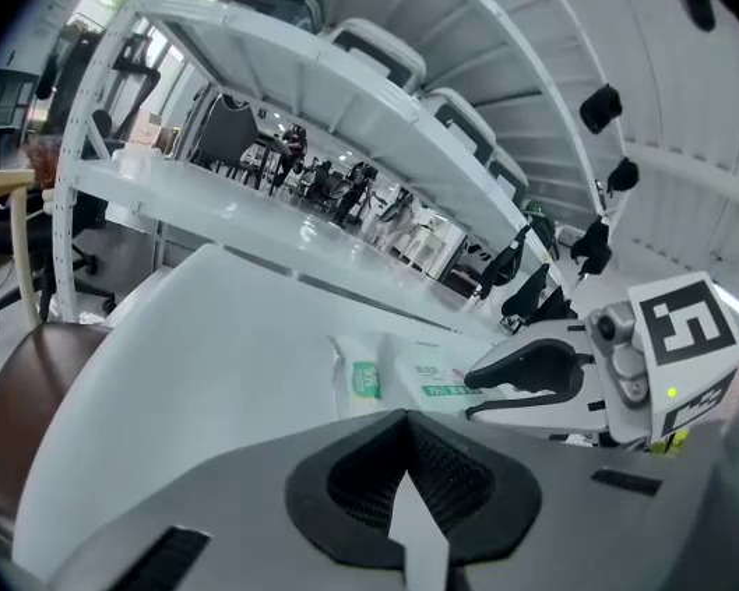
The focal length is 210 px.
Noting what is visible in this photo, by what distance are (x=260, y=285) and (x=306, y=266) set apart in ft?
0.73

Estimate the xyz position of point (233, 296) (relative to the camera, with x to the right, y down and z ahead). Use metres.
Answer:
(-0.137, 0.000, 0.200)

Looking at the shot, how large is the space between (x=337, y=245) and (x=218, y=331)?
55.9 cm

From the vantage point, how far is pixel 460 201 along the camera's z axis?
74.4 cm

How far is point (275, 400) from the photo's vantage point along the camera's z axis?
0.423 ft

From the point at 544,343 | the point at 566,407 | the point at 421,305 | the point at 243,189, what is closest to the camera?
the point at 566,407

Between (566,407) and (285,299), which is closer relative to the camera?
(566,407)

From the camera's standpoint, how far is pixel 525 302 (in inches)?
25.87

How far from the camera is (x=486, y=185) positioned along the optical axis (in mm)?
460

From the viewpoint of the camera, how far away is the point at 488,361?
15.8cm

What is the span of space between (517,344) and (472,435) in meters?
0.12

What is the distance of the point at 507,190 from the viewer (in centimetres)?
67.8

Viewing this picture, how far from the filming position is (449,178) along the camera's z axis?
22.44 inches

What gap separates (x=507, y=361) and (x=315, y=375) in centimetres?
16.3

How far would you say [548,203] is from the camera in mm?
959

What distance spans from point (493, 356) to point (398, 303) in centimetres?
43.2

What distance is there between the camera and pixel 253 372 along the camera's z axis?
140 mm

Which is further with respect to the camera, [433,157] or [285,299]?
[433,157]

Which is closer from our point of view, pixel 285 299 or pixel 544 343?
pixel 544 343

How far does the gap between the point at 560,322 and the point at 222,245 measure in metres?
0.54

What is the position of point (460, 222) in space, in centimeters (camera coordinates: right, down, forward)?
(51.5, -43.1, 112.0)

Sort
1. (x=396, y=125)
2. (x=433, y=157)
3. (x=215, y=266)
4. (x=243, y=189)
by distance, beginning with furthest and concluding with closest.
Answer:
(x=243, y=189), (x=433, y=157), (x=396, y=125), (x=215, y=266)

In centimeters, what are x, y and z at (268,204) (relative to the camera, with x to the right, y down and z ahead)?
(-36.0, -32.1, 70.2)
